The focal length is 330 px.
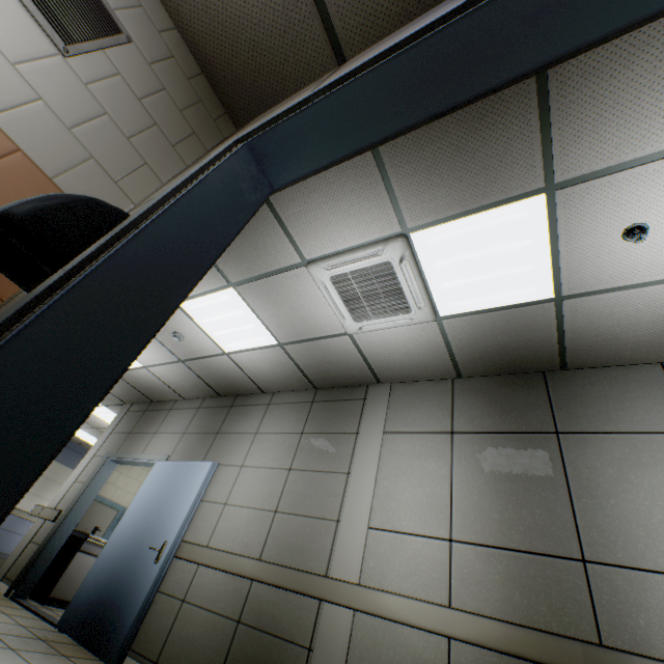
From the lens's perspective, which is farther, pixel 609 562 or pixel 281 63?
pixel 609 562

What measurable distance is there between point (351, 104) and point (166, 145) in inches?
52.5

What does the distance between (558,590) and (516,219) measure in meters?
2.65

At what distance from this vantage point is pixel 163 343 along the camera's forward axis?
5047 millimetres

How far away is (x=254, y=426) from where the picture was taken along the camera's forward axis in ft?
16.1

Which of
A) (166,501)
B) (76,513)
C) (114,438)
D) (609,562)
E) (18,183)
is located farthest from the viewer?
(114,438)

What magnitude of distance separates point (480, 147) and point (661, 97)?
0.89 metres

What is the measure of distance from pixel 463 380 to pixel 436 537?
168cm

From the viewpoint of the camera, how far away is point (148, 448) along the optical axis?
5758 mm

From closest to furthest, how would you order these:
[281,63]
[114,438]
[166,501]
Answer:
[281,63]
[166,501]
[114,438]

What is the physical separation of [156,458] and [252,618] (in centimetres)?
322

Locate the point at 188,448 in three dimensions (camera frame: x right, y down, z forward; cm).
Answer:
(-228, 185, 527)

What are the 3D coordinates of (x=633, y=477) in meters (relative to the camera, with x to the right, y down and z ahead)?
(2.33, 1.13, 2.57)

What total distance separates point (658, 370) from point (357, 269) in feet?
9.41

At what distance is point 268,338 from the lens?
4.26m

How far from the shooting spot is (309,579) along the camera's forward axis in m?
3.07

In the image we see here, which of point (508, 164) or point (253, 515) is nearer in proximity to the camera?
point (508, 164)

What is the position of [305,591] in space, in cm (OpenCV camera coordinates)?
(-24, 236, 302)

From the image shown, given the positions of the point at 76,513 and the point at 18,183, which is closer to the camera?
the point at 18,183

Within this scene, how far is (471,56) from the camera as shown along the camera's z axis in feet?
3.12

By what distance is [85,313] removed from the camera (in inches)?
28.4

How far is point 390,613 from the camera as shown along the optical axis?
2.63 meters

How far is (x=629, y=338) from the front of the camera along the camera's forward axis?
292 cm
